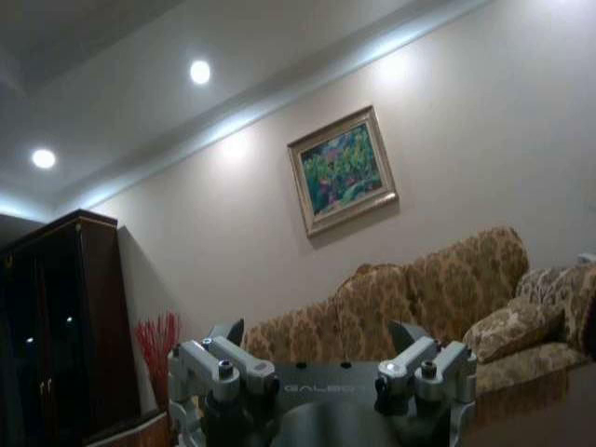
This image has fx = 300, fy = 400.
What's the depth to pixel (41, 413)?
2441 millimetres.
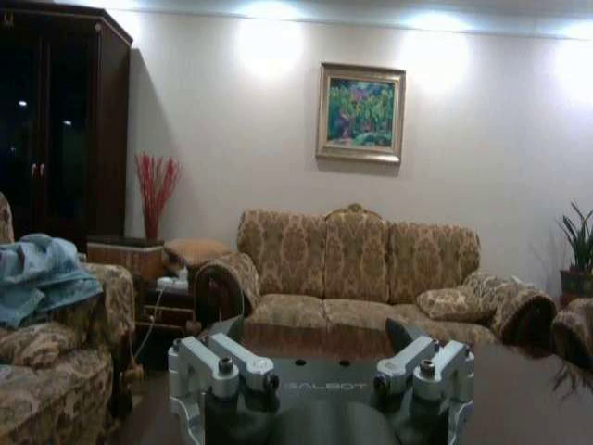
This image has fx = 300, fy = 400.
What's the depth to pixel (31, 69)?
2458 millimetres.
